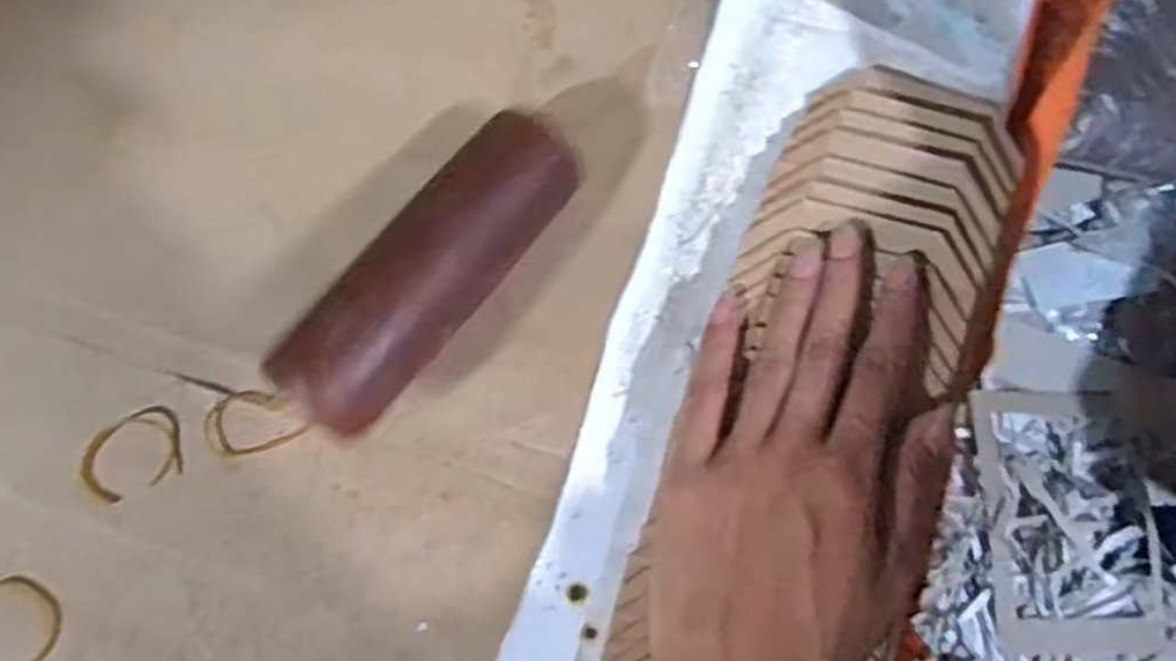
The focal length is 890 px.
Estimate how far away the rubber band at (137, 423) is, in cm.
37.2
